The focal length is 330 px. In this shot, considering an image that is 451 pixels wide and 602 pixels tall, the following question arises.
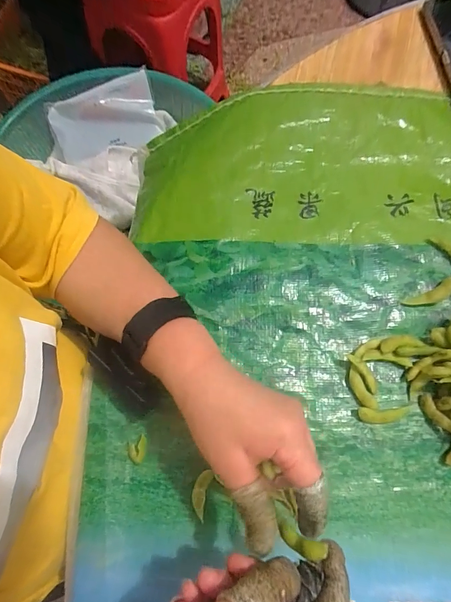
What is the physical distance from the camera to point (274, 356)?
0.31 metres

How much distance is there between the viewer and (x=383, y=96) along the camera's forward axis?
1.362 ft

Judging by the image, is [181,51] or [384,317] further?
[181,51]

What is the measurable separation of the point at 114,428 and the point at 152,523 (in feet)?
0.29

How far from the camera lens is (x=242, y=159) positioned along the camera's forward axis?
368mm

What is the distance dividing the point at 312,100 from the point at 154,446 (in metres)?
0.40

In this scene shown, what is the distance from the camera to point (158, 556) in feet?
0.82

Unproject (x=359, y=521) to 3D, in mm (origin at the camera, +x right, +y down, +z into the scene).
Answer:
(115, 191, 268)

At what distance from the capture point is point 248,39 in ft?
5.03

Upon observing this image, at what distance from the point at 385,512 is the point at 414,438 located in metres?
0.07

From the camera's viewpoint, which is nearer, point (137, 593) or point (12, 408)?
point (12, 408)

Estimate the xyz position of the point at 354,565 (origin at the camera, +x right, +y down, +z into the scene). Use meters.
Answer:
(0.107, 0.222, 0.255)

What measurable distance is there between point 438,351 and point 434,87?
0.32 meters

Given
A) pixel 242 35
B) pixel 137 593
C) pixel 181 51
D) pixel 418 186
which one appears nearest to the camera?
pixel 137 593

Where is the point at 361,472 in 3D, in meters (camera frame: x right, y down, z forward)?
(0.120, 0.154, 0.282)

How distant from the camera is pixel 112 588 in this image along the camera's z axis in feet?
0.77

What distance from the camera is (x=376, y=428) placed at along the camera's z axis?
0.29m

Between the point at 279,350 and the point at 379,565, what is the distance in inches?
7.81

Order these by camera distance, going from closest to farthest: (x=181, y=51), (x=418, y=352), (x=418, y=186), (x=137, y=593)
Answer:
1. (x=137, y=593)
2. (x=418, y=352)
3. (x=418, y=186)
4. (x=181, y=51)

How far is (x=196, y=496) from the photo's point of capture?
0.26 m

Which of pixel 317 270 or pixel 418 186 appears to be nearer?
pixel 317 270

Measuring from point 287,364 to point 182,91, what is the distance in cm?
51.7

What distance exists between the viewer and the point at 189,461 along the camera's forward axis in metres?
0.28
